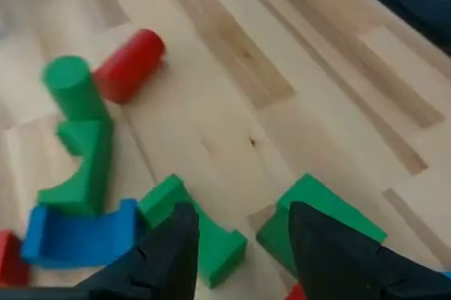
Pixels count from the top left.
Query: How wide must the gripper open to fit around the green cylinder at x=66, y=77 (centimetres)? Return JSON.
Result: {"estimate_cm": 2.6}
